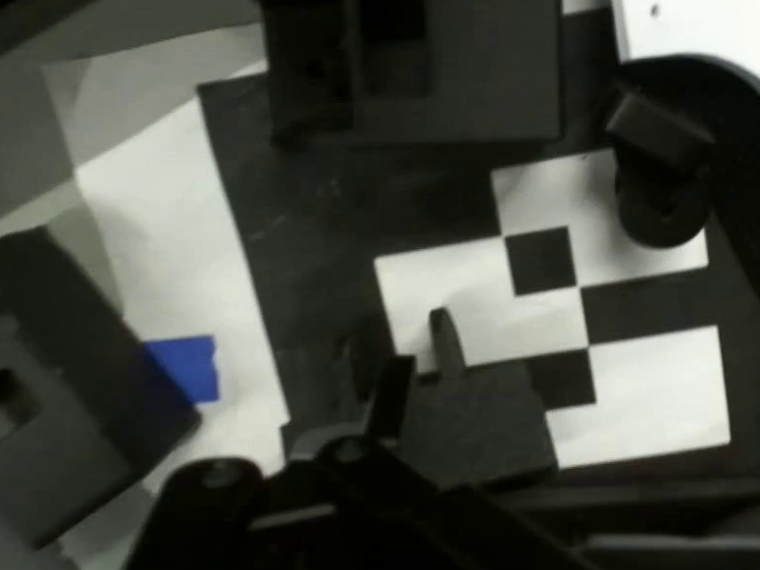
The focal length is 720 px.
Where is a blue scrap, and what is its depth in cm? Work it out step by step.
Position in the image: (184, 366)
Opposite edges: (179, 338), (184, 394)
Span in the image = √((184 − 179)² + (394 − 338)²) = 56 px
Real span ≈ 1.9 cm
Distance = focal length × real span / span in the image = 720 × 1.9 / 56 = 24.4 cm
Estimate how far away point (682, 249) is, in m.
0.228
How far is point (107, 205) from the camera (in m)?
0.230
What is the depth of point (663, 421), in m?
0.242
